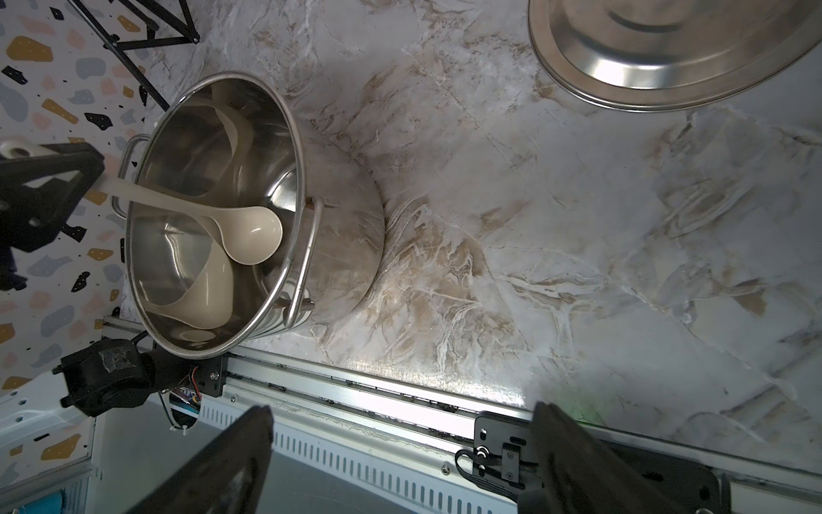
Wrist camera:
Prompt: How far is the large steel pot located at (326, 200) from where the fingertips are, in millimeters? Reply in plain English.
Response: Right now, the large steel pot located at (326, 200) is 200 mm from the gripper tips.

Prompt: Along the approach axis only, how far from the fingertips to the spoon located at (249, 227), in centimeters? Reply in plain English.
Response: The gripper's remaining advance to be level with the spoon located at (249, 227) is 31.7 cm.

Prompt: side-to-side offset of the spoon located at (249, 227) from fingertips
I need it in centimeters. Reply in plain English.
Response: The lateral move that lines the hand up with the spoon located at (249, 227) is 22.3 cm left.

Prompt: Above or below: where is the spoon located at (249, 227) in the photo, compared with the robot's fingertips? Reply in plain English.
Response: In the photo, the spoon located at (249, 227) is above the robot's fingertips.

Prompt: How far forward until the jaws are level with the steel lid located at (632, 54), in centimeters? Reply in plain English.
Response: The forward distance from the fingertips along the tool axis to the steel lid located at (632, 54) is 27.4 cm.

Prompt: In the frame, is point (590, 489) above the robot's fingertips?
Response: No.

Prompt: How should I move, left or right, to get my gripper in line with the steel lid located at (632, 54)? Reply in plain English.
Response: To grasp the steel lid located at (632, 54), the jaws have to slide right.

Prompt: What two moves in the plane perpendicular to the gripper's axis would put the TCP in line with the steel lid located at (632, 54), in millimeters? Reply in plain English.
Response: Aligning the claw with the steel lid located at (632, 54) in the tool frame takes 221 mm right and 127 mm up.

